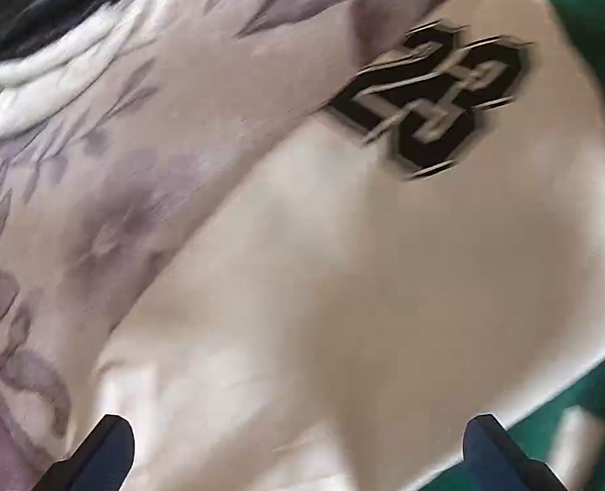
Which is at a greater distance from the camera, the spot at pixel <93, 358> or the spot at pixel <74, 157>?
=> The spot at pixel <74, 157>.
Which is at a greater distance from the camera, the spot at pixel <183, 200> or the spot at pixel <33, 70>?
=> The spot at pixel <33, 70>.
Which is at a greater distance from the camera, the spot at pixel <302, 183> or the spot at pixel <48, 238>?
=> The spot at pixel <48, 238>.
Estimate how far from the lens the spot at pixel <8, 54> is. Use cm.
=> 31.1cm.
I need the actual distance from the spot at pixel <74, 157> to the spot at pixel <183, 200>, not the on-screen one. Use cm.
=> 16.5cm.
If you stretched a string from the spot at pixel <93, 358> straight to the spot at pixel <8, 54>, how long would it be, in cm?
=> 34.7cm.
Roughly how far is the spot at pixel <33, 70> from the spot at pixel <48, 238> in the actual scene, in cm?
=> 20.1cm.
